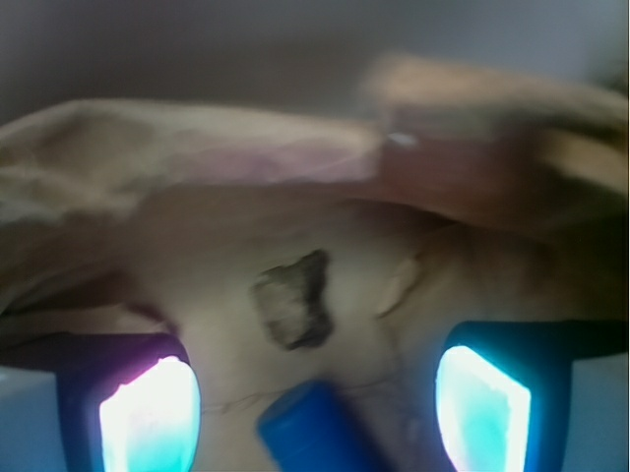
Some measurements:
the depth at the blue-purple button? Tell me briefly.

This image doesn't seem to have a blue-purple button in it.

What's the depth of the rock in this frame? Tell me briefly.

About 4.9 inches.

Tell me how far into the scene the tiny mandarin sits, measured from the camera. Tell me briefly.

I don't see the tiny mandarin anywhere in the frame.

